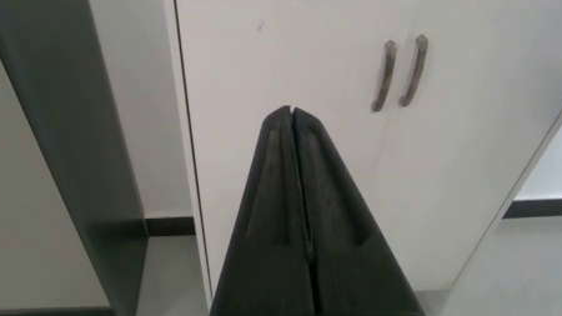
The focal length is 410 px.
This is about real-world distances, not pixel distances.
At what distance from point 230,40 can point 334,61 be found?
11.3 cm

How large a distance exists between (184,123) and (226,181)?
115 millimetres

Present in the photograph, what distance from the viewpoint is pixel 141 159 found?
0.87 metres

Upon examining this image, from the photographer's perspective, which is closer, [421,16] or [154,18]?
[421,16]

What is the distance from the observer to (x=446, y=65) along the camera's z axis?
18.20 inches

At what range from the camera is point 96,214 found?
658 millimetres

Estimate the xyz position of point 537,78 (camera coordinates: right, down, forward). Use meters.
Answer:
(0.298, -0.094, 0.492)

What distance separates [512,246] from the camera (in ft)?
3.58

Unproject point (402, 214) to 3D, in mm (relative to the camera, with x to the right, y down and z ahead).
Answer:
(186, 86, 652)

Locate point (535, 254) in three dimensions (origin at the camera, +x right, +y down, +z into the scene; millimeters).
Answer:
(637, 241, 1083)

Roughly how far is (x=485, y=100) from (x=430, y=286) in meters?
0.46

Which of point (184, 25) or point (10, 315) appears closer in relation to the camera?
point (184, 25)

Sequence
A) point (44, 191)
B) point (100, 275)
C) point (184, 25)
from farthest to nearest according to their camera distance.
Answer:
point (100, 275)
point (44, 191)
point (184, 25)

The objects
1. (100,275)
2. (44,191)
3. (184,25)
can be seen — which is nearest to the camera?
(184,25)

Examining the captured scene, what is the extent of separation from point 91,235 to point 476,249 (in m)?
0.64

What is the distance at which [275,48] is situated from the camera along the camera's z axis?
0.42 m

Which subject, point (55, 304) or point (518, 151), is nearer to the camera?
point (518, 151)

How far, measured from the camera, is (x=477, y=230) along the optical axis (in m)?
0.70

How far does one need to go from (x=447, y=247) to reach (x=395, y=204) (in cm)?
17.7

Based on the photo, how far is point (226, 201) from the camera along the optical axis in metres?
0.58

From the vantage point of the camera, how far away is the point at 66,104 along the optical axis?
0.54 meters

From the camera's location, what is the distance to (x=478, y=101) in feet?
1.66

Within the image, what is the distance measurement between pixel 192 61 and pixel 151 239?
2.368 ft
